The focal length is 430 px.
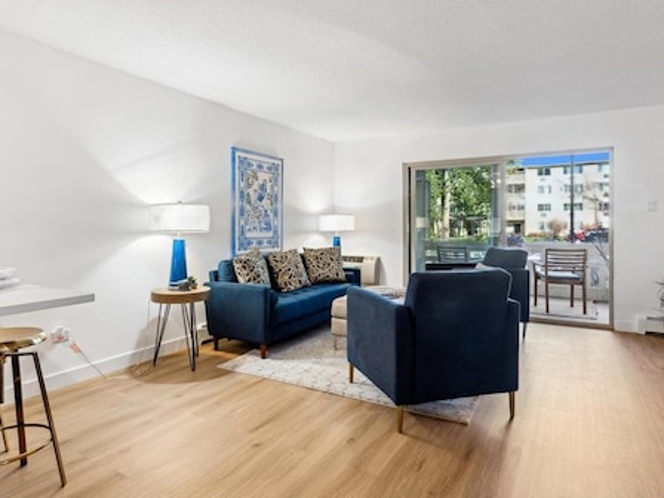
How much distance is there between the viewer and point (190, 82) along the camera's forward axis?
368 centimetres

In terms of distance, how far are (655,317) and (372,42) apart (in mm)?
4145

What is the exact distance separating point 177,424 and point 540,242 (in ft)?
14.9

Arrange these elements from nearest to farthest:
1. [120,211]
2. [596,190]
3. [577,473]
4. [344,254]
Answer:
[577,473], [120,211], [596,190], [344,254]

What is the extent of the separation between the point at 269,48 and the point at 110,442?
2.66 m

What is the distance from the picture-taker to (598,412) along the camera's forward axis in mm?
2731

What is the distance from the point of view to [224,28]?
2678 millimetres

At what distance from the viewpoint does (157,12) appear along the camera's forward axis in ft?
8.11

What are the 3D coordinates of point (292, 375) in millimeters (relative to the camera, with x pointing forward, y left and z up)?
(3317, 306, -963)

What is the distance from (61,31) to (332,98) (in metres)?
2.33

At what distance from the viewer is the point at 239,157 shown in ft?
15.3

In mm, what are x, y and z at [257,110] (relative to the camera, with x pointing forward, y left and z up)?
(4604, 822, 1515)

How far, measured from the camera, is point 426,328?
2.38 meters

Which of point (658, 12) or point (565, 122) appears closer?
point (658, 12)

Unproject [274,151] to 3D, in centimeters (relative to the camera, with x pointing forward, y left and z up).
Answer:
(521, 71, 120)

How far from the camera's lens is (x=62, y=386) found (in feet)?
9.95

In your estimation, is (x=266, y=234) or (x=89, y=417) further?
(x=266, y=234)

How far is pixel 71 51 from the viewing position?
301 centimetres

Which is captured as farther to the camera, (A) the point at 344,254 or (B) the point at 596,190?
(A) the point at 344,254

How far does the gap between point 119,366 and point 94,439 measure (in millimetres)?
1197

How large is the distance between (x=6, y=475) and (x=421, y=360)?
2.10 meters

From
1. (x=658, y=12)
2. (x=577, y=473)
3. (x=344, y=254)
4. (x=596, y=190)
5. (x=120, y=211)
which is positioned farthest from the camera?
(x=344, y=254)

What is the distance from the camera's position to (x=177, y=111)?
12.9 feet
